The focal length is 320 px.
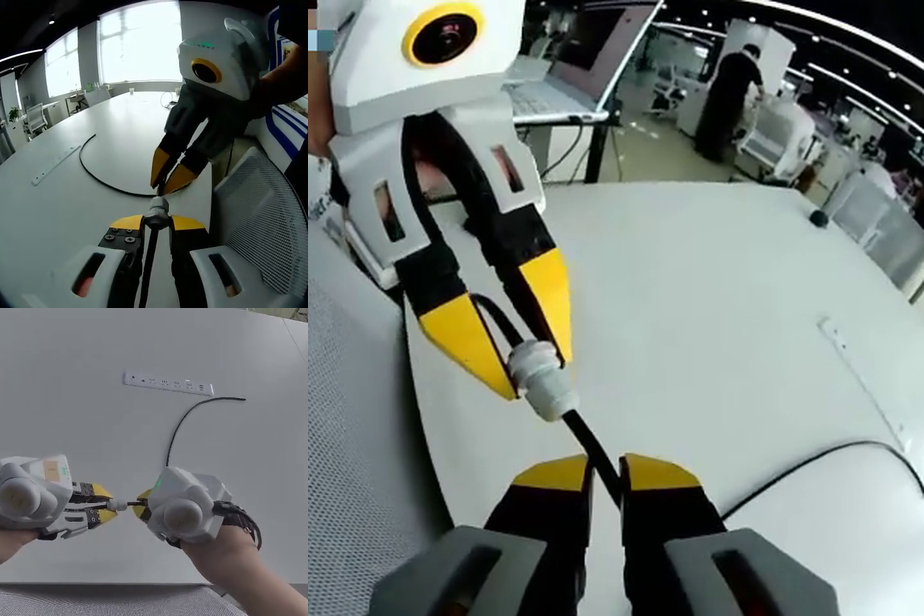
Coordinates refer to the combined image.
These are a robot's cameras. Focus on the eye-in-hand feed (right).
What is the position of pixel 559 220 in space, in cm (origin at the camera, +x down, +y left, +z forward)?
(-13.6, 8.6, 47.5)

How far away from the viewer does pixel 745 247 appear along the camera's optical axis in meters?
0.56

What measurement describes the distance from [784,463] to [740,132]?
10.989 feet

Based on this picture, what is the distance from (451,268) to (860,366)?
58.7 cm

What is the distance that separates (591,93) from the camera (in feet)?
1.45

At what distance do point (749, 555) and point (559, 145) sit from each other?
78.41 inches

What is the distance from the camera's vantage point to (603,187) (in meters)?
0.58

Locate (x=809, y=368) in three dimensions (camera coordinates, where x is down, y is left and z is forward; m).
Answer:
(0.087, -0.279, 0.388)

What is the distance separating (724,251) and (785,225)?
0.31 m

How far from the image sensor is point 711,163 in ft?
9.70

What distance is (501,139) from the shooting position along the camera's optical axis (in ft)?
0.40

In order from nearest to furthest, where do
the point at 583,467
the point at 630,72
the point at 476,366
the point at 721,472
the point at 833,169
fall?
the point at 583,467 < the point at 476,366 < the point at 721,472 < the point at 833,169 < the point at 630,72

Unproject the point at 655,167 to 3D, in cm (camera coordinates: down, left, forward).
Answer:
(-121.0, -35.3, 251.8)

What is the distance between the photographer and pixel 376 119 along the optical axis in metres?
0.07

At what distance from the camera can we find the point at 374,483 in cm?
17.1

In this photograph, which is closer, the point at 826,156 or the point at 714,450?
the point at 714,450

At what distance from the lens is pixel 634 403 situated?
0.30 meters

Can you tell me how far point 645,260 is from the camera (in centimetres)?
45.5

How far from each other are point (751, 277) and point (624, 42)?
44.1cm

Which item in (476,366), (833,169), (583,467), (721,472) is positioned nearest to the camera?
(583,467)

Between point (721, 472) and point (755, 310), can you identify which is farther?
point (755, 310)

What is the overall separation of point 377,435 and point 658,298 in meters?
0.36
